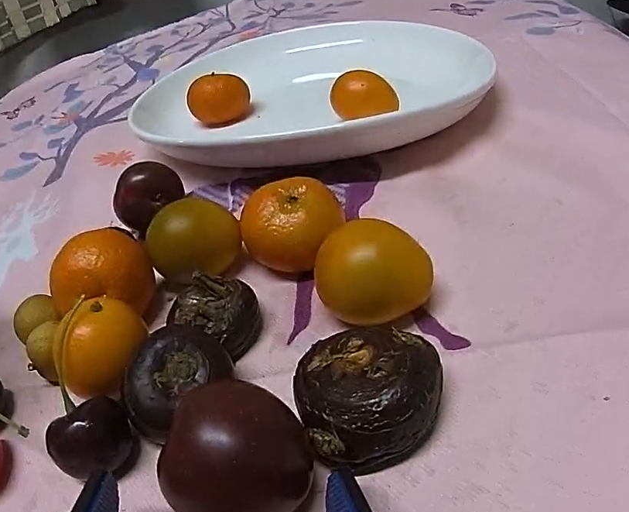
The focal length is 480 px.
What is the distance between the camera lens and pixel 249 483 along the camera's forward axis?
101mm

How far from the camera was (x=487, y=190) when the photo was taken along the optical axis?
0.223 meters

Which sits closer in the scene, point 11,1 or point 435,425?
point 435,425

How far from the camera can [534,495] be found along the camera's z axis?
11.0 centimetres

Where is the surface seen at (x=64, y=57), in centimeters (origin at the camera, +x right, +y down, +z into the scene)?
(-64.6, -58.9, 111.6)

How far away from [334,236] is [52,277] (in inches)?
4.56

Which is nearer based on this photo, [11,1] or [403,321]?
[403,321]

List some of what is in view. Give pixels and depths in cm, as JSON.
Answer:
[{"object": "pink deer-print cloth", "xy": [569, 310], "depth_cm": 15.7}, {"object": "glossy dark plum", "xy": [235, 457], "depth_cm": 10.2}]

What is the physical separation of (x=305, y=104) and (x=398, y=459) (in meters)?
0.264

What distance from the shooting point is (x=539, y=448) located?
4.73 inches

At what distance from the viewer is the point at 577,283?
0.546 ft

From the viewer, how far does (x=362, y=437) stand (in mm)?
116

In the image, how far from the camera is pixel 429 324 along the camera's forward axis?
0.166 meters

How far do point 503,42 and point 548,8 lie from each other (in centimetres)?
16.0

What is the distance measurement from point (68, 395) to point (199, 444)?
8.1 centimetres

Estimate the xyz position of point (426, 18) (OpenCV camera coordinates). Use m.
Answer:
(0.140, -0.281, 0.501)

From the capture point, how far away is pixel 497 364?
14.6cm
